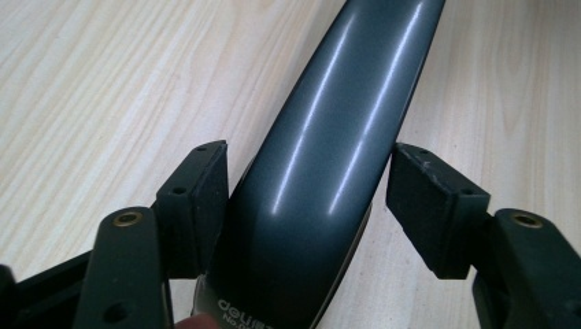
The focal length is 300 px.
Q: Depth-wise, how much farther is pixel [26, 56] than the glossy grey stapler seen at [322, 180] in inches?
A: 3.8 inches
Q: Determine the distance from pixel [332, 58] to the glossy grey stapler seen at [322, 180]. Use inches.
A: 1.7 inches
Q: Which object lies further away from the lens, pixel [332, 58] or pixel [488, 288]?
A: Pixel [332, 58]
Q: What depth does the camera see pixel [339, 137] at in inches?
A: 3.6 inches
Q: Give me the depth of pixel [313, 76]. Use inches.
A: 3.9 inches
Q: Estimate the distance from the camera to pixel [470, 115]. Use inches.
A: 7.4 inches
Q: Please report the distance between the lens and pixel [461, 110]. Use inches.
A: 7.4 inches
